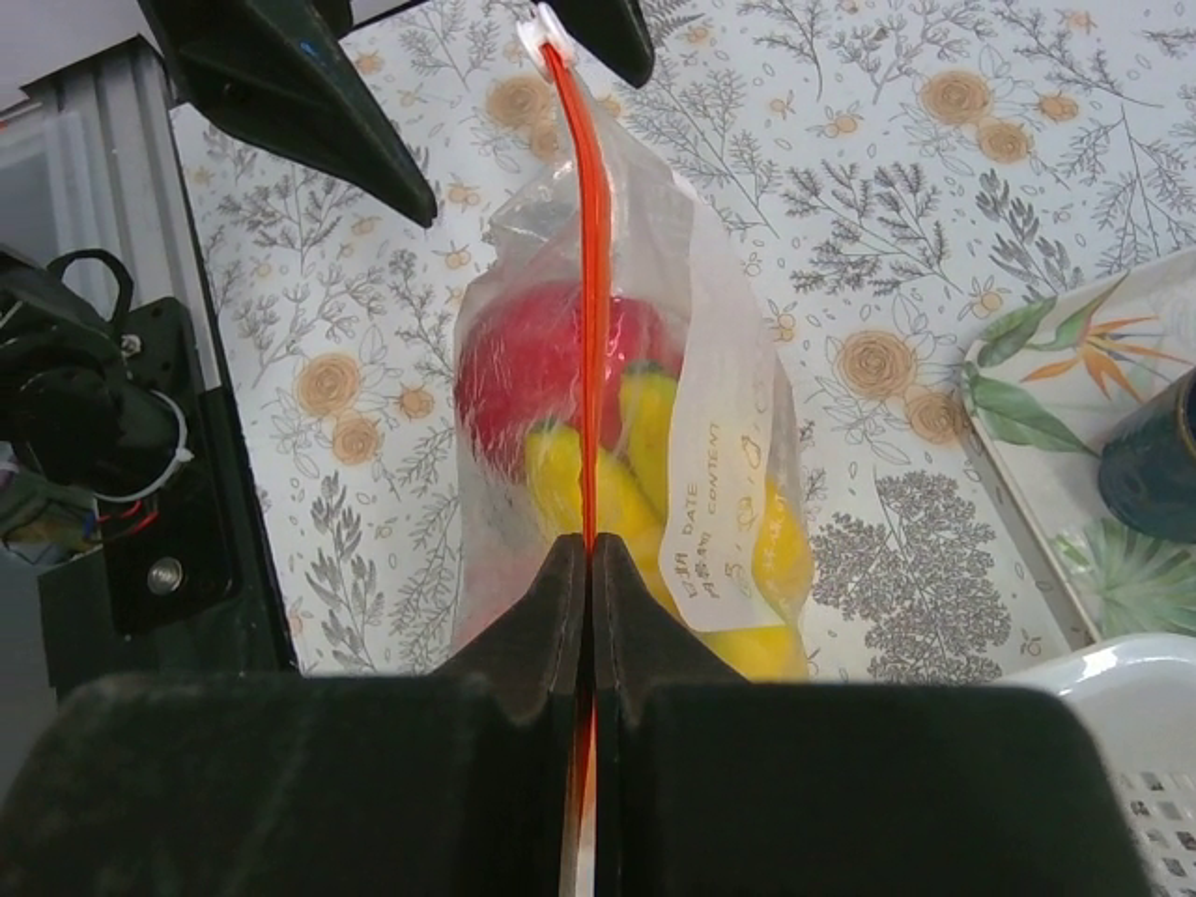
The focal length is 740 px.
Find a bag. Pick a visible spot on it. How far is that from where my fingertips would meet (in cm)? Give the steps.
Where the fingertips would meet: at (591, 551), depth ≈ 14.9 cm
Bag: at (625, 397), depth ≈ 19.0 cm
Forward = object depth - fingertip depth = 19.0 - 14.9 = 4.1 cm
Right of the fingertips ≈ 0.8 cm
Down from the fingertips ≈ -3.4 cm
Straight-line distance = √(forward² + right² + down²) = √(4.1² + 0.8² + (-3.4)²) = 5.4 cm
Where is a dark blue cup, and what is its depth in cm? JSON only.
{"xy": [1148, 458], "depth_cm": 29.3}
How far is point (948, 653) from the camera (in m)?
0.334
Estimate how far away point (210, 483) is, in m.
0.406
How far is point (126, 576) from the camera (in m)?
0.395
